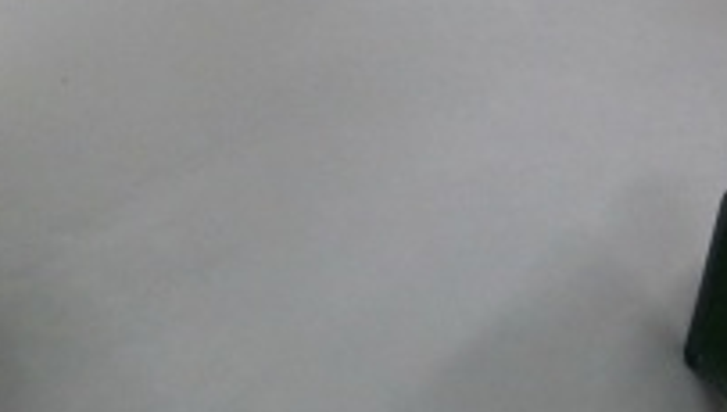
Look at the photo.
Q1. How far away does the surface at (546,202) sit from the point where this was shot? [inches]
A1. 4.4

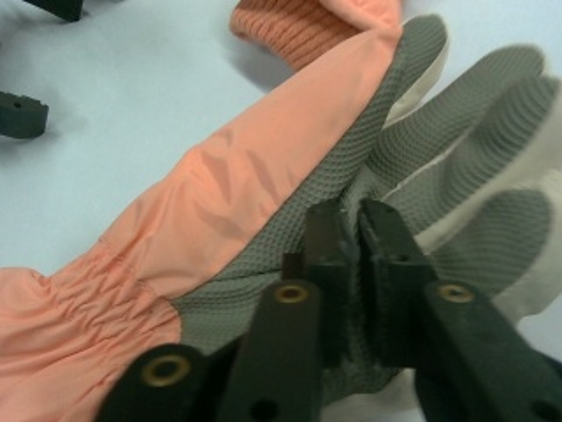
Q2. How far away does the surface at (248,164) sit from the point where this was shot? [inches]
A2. 5.2

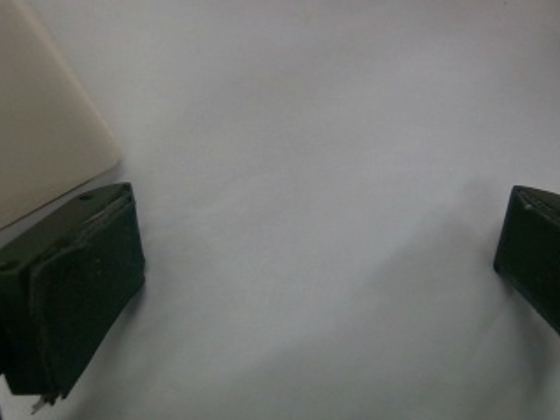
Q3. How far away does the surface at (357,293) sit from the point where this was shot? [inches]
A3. 3.7

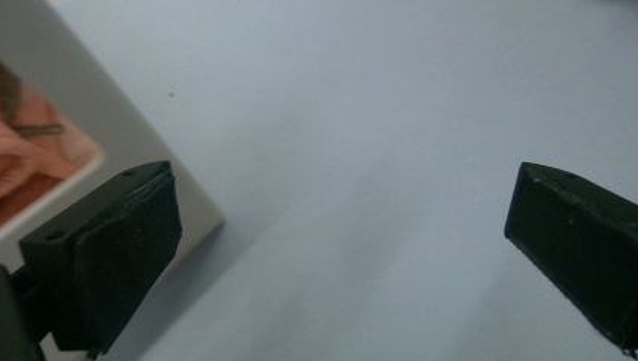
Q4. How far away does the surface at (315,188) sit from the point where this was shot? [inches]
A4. 7.8

